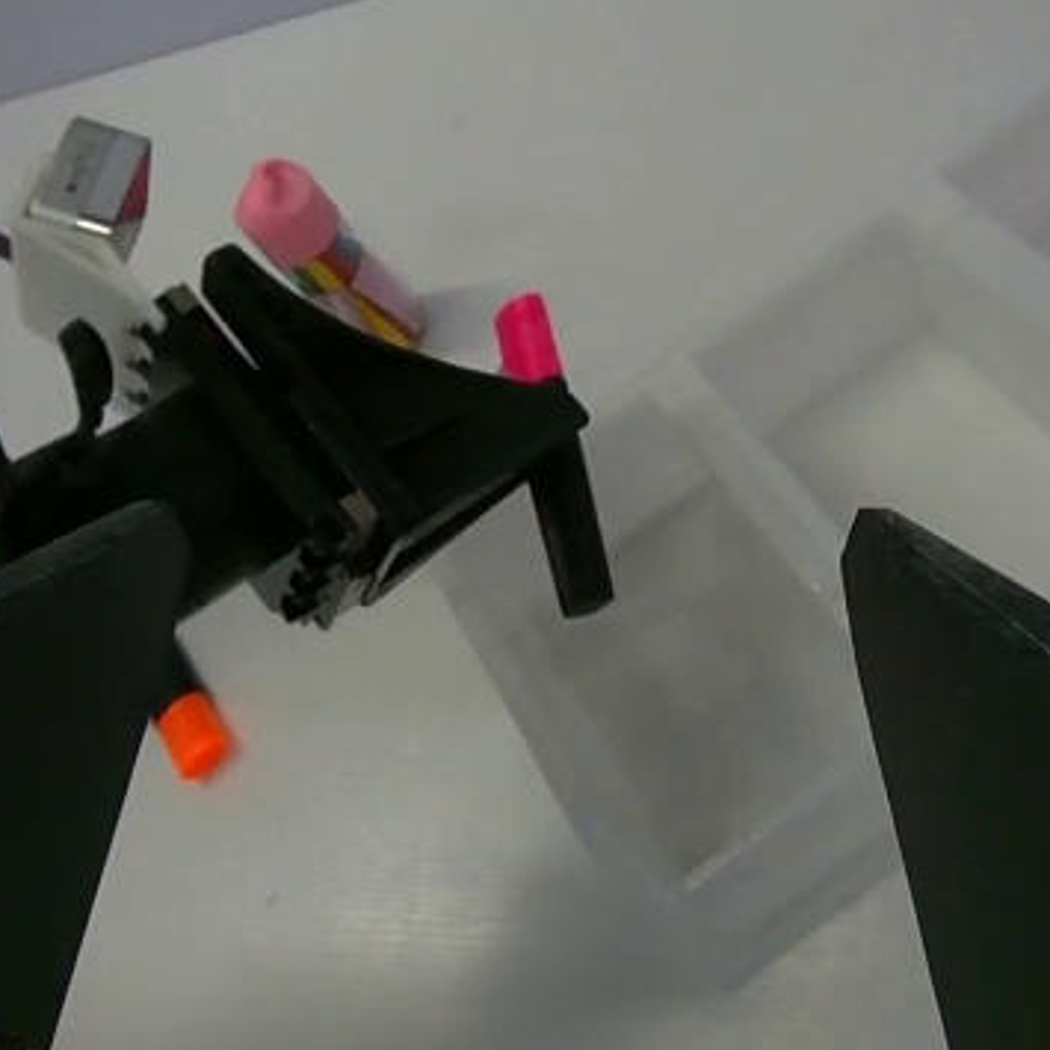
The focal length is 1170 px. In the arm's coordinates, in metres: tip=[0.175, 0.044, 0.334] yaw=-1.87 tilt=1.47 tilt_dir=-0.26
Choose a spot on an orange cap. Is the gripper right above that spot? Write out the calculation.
Orange cap: at (193, 732)
Spot straight below the gripper: (915, 920)
Offset right in the picture ≈ -0.309 m
Offset up in the picture ≈ 0.095 m
Picture right, in the arm's axes = (cos(yaw), sin(yaw)) = (cos(-1.87), sin(-1.87)) = (-0.295, -0.956)
Picture up, in the arm's axes = (-sin(yaw), cos(yaw)) = (0.956, -0.295)
Move = offset right × picture right + offset up × picture up = -0.309 × (-0.295, -0.956) + 0.095 × (0.956, -0.295) = (0.182, 0.267) m
Target = tip + move = (0.175, 0.044) + (0.182, 0.267) = (0.357, 0.311) m
Distance to move = √(0.182² + 0.267²) = 0.323 m
Lined up (within 0.02 m)? 0.323 ≥ 0.02, so no
